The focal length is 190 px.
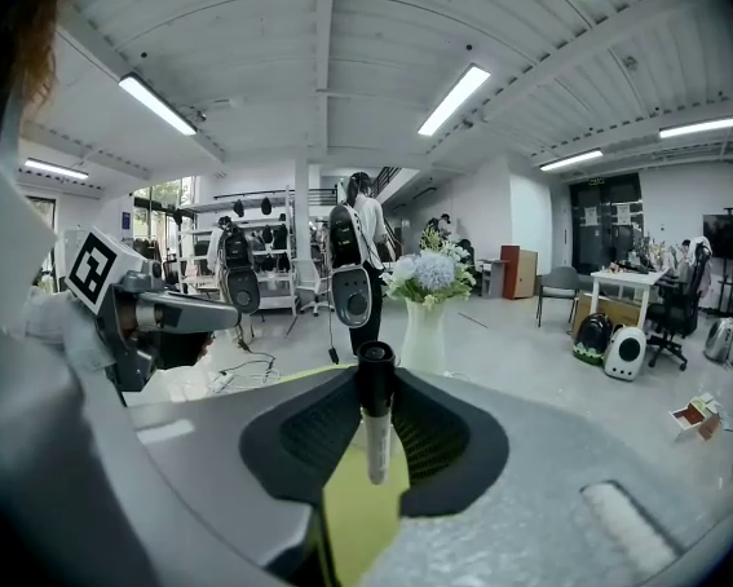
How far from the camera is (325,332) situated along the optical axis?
2323mm

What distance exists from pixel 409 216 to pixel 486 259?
3352 mm

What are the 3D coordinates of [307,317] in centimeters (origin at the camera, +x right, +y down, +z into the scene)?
(-88.0, 36.0, 285.6)

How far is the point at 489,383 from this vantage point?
1.229 metres

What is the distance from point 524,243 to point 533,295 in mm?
1014

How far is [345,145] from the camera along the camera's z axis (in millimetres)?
2852

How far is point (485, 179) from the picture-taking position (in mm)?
3183

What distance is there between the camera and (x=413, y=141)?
8.859ft

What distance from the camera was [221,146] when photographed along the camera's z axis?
2361 mm

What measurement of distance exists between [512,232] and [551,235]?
134.2cm

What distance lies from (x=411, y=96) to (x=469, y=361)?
9.713ft

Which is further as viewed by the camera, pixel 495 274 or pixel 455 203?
pixel 455 203

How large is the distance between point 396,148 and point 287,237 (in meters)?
2.470

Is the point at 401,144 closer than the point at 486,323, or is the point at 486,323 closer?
the point at 486,323

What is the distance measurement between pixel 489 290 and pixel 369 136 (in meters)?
3.356

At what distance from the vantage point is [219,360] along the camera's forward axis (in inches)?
65.22

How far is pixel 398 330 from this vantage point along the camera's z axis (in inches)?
90.07

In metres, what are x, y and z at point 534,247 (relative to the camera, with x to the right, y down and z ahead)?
(3.279, -0.841, 2.997)

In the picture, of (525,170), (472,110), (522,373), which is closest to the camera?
(522,373)

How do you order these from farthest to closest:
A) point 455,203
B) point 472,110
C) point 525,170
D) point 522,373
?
point 455,203 → point 525,170 → point 472,110 → point 522,373

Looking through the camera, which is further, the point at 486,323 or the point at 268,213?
the point at 268,213

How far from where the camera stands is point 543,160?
2383 millimetres

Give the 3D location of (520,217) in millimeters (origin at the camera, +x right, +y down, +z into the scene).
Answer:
(2830, -1352, 2833)
